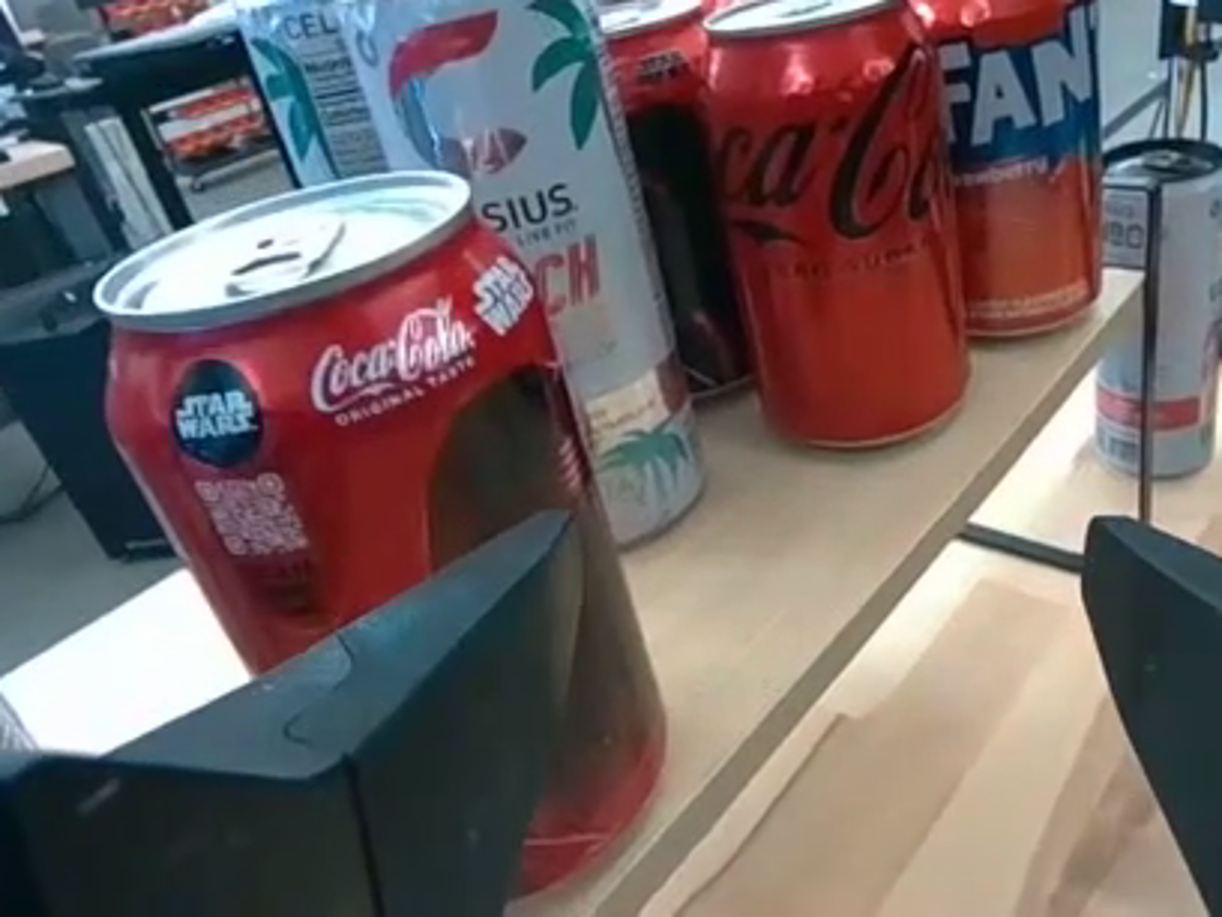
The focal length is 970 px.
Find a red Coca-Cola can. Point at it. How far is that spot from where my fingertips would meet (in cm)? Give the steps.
Where the fingertips would meet: pixel (835, 556), depth ≈ 11.0 cm
Red Coca-Cola can: pixel (363, 486), depth ≈ 13.0 cm
Forward = object depth - fingertip depth = 13.0 - 11.0 = 2.0 cm
Right of the fingertips ≈ -6.1 cm
Down from the fingertips ≈ -0.6 cm
Straight-line distance = √(forward² + right² + down²) = √(2.0² + (-6.1)² + (-0.6)²) = 6.4 cm
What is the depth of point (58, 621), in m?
2.023
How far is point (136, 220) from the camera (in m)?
2.937
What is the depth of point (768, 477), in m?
0.284
